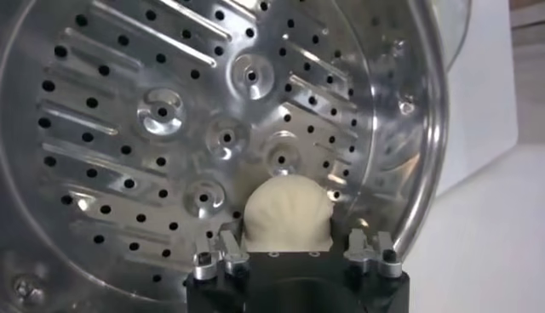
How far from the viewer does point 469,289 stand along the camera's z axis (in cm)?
36.5

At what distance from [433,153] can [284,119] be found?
116mm

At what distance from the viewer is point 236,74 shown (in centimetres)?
22.6

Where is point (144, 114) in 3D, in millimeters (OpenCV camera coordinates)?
(-91, -33, 194)

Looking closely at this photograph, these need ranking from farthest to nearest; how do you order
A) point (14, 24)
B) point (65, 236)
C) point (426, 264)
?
point (426, 264) > point (65, 236) > point (14, 24)

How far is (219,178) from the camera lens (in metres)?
0.242

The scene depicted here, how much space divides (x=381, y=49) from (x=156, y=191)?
21.3cm

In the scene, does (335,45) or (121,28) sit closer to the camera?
(121,28)

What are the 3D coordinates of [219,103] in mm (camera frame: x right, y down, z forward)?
(-45, -48, 229)

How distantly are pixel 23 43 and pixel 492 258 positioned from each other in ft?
1.795

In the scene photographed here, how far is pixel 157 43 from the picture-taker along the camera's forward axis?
0.655 ft

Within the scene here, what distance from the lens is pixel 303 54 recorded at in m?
0.224

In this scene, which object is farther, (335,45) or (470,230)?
(470,230)

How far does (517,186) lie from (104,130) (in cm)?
62.5

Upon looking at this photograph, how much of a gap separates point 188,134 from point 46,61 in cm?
9.5

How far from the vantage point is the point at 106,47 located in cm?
18.0

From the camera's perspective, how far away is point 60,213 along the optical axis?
8.32 inches

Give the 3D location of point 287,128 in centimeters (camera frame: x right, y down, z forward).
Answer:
(1.0, -2.7, 22.9)

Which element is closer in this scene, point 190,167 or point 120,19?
point 120,19

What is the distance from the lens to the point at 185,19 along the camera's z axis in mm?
226

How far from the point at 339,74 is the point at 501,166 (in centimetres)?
51.5

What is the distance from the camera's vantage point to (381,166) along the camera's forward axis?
24.4 cm

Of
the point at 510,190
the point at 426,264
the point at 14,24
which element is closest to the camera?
the point at 14,24
